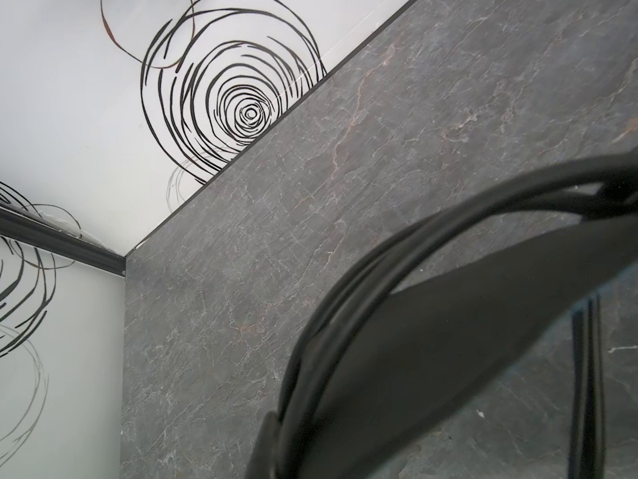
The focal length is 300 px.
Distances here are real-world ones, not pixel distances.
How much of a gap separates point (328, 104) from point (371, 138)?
0.11 metres

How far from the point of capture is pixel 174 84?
18.36 inches

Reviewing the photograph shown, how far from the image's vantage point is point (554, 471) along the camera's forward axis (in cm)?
21.4

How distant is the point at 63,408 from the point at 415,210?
587 mm

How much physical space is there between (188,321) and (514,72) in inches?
19.87

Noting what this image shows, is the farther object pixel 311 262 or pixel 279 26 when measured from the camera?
pixel 279 26

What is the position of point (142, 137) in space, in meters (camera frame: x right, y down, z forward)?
(-0.312, -0.166, 0.502)

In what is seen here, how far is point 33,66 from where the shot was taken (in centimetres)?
38.3

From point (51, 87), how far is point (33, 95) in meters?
0.03

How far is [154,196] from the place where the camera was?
1.917 feet

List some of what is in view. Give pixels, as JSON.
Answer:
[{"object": "headband", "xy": [443, 329]}]

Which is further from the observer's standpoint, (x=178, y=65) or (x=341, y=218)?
(x=178, y=65)

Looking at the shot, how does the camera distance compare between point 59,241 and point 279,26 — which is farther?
point 59,241

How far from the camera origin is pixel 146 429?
0.40 metres

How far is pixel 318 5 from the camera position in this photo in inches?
18.32

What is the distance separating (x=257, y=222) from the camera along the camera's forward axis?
0.45 m

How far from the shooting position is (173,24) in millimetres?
416

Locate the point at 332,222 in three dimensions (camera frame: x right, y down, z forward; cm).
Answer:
(1.5, -1.8, 38.1)
